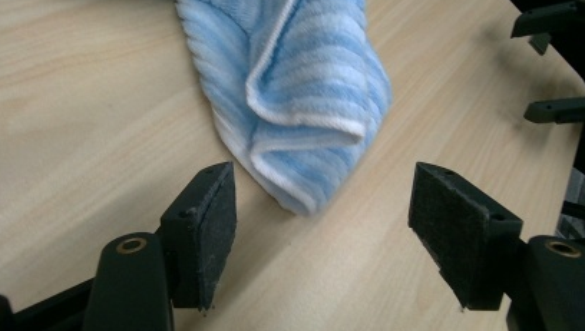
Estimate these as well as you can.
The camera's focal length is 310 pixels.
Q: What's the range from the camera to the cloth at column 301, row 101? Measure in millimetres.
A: I'd say 120 mm.
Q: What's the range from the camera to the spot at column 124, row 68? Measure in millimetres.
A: I'd say 144 mm.
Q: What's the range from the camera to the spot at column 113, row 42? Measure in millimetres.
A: I'd say 146 mm.
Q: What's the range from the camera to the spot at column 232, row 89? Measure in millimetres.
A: I'd say 148 mm.
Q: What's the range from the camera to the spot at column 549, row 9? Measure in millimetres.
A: I'd say 252 mm.
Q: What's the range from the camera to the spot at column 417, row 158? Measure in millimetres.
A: I'd say 197 mm.
